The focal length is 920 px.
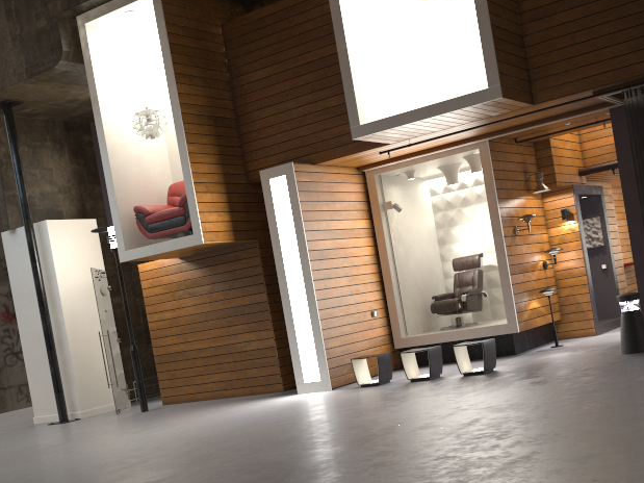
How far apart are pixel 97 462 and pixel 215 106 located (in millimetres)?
5950

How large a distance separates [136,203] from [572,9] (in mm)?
6652

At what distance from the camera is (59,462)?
30.9ft

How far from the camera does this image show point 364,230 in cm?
1363

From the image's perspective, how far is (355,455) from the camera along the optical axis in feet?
21.9

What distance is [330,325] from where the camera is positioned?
12.5m

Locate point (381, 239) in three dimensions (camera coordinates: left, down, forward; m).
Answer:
(-0.88, -0.02, 13.74)

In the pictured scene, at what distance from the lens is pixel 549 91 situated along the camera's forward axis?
35.7 feet

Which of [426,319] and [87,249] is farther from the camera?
[87,249]

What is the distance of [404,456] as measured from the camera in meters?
6.27

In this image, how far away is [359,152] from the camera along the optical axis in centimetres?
1243

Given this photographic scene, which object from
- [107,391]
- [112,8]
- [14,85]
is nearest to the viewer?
[112,8]

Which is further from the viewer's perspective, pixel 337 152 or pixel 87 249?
pixel 87 249

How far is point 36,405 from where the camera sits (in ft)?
50.5

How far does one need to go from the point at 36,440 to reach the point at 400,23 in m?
7.37

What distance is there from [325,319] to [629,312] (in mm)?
4070

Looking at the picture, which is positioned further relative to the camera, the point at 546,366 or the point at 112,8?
the point at 112,8

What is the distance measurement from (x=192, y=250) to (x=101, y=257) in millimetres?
3076

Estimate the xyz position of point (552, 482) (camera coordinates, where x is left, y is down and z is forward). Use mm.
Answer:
(-1216, 1265, 4703)

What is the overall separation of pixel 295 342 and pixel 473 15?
4.92 meters

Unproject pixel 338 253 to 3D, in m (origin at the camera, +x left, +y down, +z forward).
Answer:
(-0.24, 0.17, 12.96)

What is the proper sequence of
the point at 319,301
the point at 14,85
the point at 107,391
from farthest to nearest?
1. the point at 107,391
2. the point at 14,85
3. the point at 319,301

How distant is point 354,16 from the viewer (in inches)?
458
